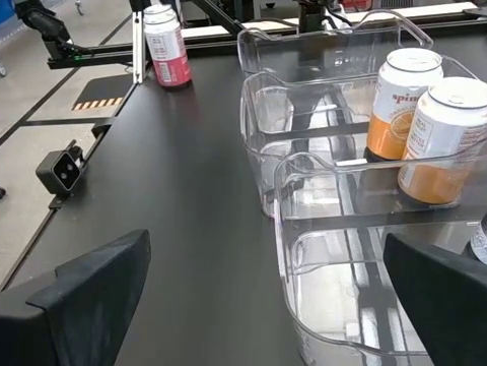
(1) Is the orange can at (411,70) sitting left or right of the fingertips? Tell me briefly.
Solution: It's right for the orange can at (411,70).
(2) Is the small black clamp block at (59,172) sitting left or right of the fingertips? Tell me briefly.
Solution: It's left for the small black clamp block at (59,172).
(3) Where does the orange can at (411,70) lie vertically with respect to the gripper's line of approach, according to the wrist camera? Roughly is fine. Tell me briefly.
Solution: Shift 47 mm up to line up.
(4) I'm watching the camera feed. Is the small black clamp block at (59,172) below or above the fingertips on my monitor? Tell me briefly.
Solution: In the picture, the small black clamp block at (59,172) is above the fingertips.
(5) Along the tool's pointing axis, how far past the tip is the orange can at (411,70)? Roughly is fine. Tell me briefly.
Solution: Roughly 267 mm ahead of the tips.
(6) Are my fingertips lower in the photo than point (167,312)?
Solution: No.
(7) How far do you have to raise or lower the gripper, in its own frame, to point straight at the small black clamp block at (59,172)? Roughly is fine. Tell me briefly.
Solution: Shift 85 mm down.
